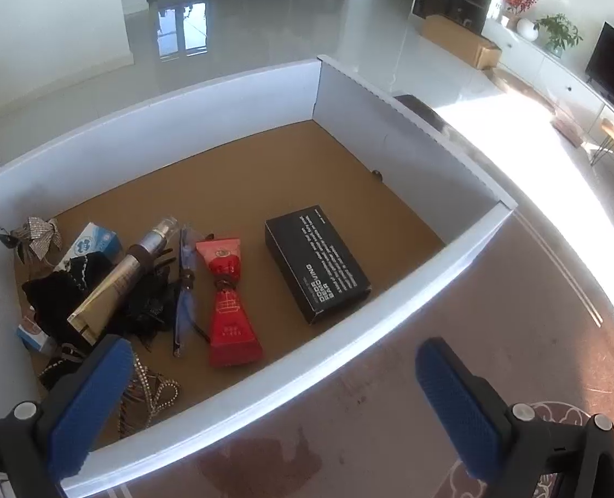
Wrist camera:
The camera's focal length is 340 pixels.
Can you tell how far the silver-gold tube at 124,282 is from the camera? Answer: about 255 mm
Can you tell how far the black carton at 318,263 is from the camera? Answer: about 302 mm
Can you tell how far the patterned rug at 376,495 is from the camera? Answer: about 216 mm
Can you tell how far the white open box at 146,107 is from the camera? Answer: about 304 mm
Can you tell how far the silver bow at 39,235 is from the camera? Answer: about 283 mm
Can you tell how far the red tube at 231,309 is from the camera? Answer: about 281 mm
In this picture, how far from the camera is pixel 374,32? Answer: about 2272 mm
